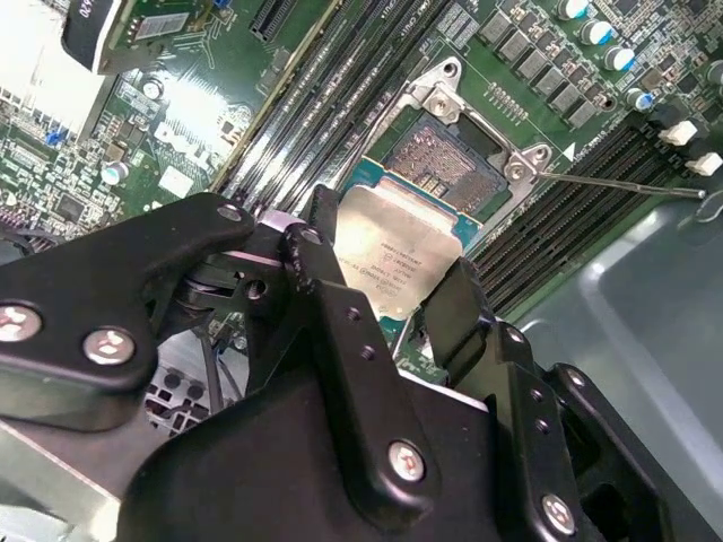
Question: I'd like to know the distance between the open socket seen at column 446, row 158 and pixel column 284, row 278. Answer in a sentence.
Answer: The 3D distance between the open socket seen at column 446, row 158 and pixel column 284, row 278 comes to 12.1cm.

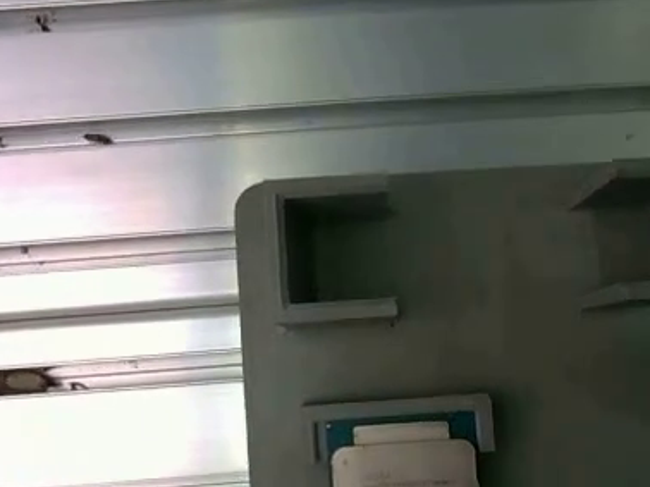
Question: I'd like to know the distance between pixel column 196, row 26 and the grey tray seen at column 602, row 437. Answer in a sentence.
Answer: The 3D distance between pixel column 196, row 26 and the grey tray seen at column 602, row 437 comes to 19.0cm.

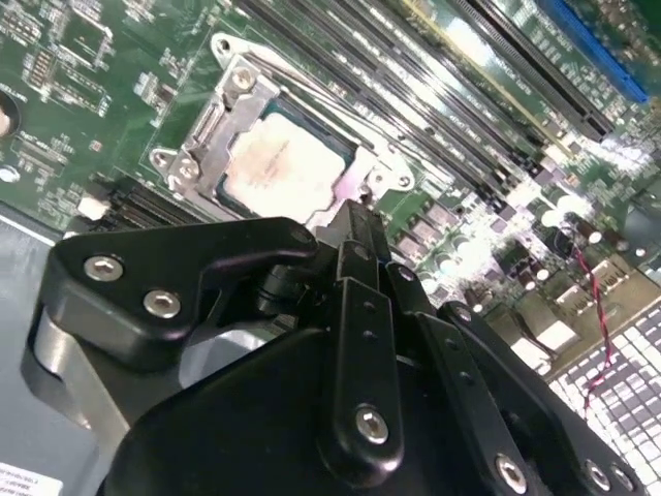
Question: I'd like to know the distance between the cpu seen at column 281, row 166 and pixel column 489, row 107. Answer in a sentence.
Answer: The 3D distance between the cpu seen at column 281, row 166 and pixel column 489, row 107 comes to 9.2cm.

